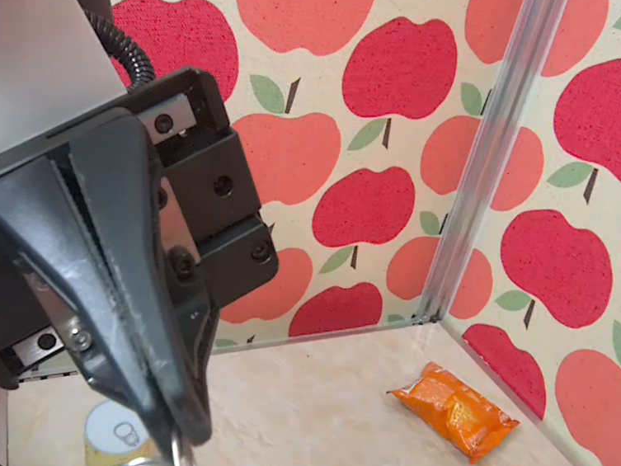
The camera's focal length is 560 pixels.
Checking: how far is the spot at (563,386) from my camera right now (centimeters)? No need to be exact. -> 84 cm.
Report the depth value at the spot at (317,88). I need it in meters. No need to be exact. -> 0.75 m.
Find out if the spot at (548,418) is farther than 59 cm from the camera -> Yes.
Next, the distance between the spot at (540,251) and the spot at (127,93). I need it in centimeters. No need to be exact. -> 81 cm.
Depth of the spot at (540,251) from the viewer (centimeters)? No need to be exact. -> 87 cm.
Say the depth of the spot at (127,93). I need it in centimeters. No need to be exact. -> 17 cm.
